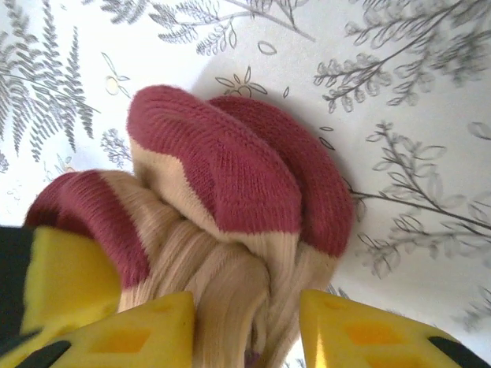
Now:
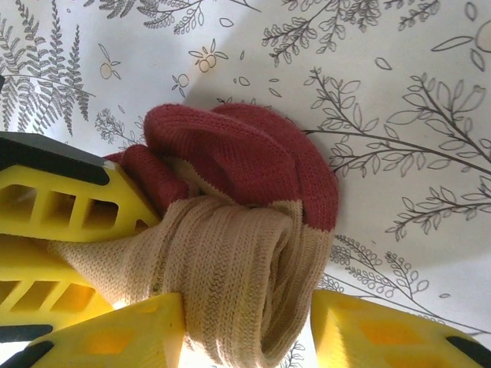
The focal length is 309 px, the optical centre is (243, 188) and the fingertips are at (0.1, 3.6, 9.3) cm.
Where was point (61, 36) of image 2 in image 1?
[57, 37]
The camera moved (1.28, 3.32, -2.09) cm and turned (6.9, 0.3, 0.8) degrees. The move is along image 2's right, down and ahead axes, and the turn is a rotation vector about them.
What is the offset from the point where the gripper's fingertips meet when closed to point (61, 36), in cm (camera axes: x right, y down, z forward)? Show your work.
Same point in image 1: (57, 37)
Lens distortion: small
Corrected for the turn = (57, 37) rotated by (-6.9, -0.3, -0.8) degrees = (62, 83)
Parallax in y = 83 - 36 = 47 px
Pixels from centre = 83 - 188 = -105 px
Depth = (focal length * move down - pixels from centre * move ahead) / parallax = (309 * 3.32 - (-105) * (-2.09)) / 47 = (1025.88 - 219.45) / 47 = 806.43 / 47 = 17.2 cm
Right of the camera = (x - centre x) * depth / focal length = (61 - 243) * 17.2 / 309 = -10.1 cm
Down from the camera = (y - centre y) * depth / focal length = (36 - 188) * 17.2 / 309 = -8.5 cm
Offset = (right, down, depth) - fingertips = (-10.1, -8.5, 17.2) - (0.1, 3.6, 9.3) = (-10.2, -12.1, 7.9) cm
Would the fingertips close on that exact spot? no
